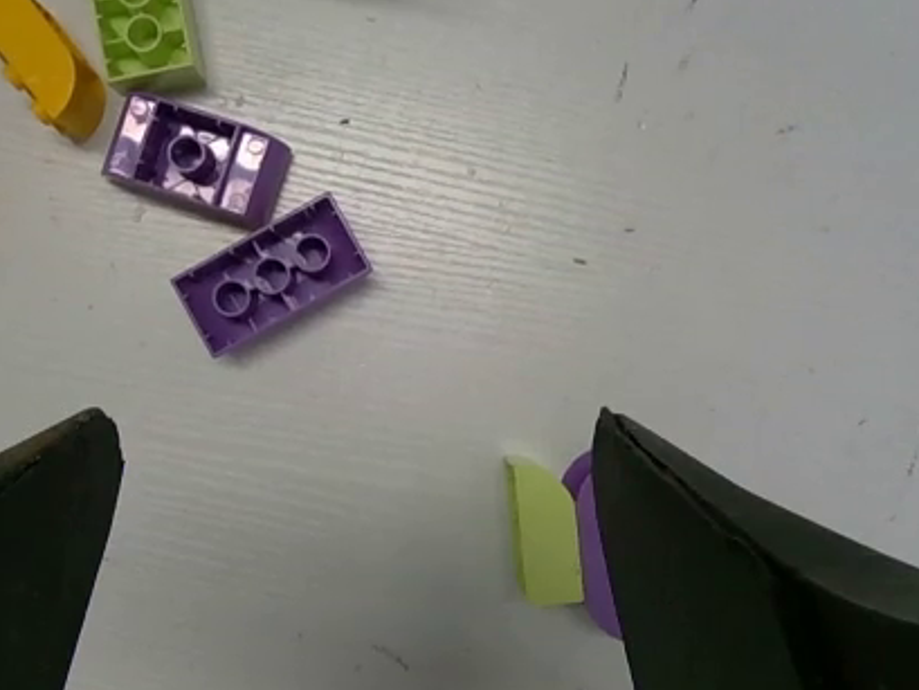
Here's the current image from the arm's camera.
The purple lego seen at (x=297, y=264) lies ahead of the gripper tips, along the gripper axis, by 13 centimetres.
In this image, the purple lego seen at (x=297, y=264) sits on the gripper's left.
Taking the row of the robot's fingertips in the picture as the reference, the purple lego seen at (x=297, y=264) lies above it.
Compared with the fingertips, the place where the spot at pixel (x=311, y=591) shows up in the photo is lower.
